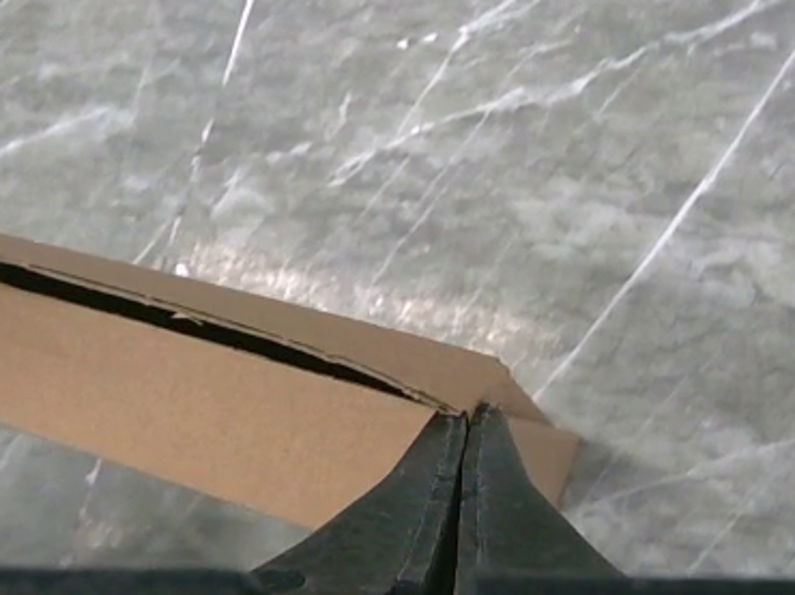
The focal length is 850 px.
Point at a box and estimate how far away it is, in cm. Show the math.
Pixel: (278, 409)
Endpoints: (146, 472), (195, 282)
Span in the image = √((195 - 146)² + (472 - 282)²) = 196 px
Physical span ≈ 4.0 cm
Depth = focal length · physical span / span in the image = 850 · 4.0 / 196 = 17.3 cm
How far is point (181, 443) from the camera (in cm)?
16.9
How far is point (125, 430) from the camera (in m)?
0.173
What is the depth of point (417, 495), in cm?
10.2
